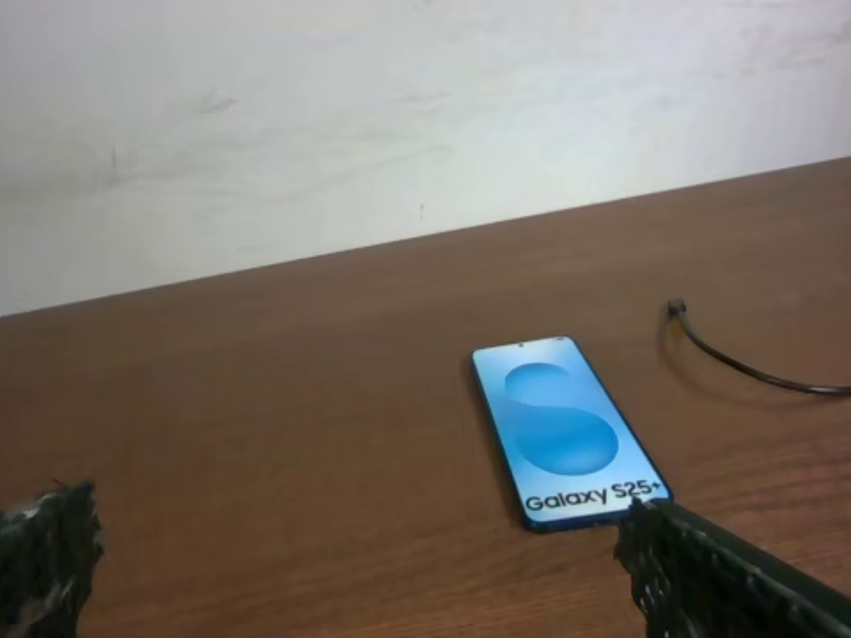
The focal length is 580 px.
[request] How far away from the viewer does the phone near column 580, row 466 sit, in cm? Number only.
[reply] 31.0
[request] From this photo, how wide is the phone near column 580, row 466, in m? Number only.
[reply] 0.075
